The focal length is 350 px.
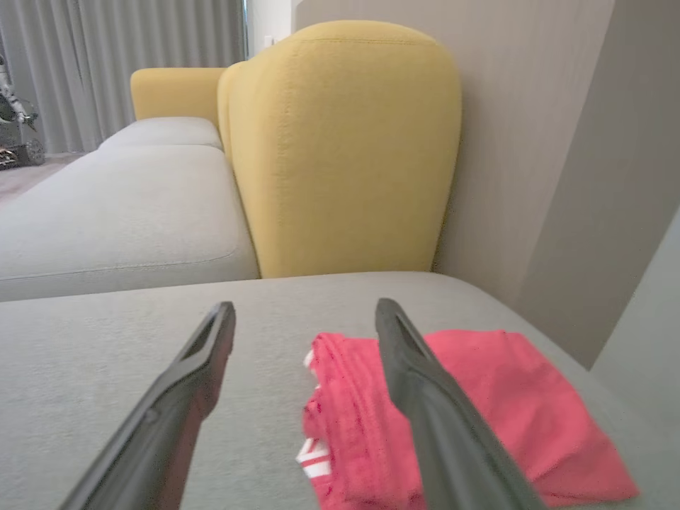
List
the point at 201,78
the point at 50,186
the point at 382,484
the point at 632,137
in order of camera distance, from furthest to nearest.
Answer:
the point at 201,78, the point at 50,186, the point at 632,137, the point at 382,484

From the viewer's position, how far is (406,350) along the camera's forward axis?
8.6 centimetres

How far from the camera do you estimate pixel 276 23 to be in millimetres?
1897

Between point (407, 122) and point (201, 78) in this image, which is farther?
point (201, 78)

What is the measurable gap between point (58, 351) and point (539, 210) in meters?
0.564

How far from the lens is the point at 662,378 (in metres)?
0.570

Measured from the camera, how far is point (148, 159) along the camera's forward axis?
1126 mm

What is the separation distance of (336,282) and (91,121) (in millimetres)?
3693

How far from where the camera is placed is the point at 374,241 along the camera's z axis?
57.9 cm

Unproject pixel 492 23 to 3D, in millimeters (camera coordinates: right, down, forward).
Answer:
(210, -320, 524)

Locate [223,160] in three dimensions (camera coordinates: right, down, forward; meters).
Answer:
(-0.434, -0.352, 1.285)

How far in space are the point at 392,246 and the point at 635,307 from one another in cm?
41.5

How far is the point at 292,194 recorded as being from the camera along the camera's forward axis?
0.518 metres

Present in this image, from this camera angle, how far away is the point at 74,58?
283.6 cm

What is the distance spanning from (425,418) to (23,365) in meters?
0.344

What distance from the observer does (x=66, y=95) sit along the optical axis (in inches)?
114.48

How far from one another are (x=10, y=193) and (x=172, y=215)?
2080mm

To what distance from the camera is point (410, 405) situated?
0.266ft

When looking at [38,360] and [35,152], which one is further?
[35,152]

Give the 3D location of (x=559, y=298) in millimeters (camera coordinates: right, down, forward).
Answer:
(326, 66, 551)

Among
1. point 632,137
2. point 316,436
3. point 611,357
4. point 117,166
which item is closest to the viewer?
point 316,436

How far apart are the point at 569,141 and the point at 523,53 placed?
0.450 ft

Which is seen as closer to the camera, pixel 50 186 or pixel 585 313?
pixel 585 313
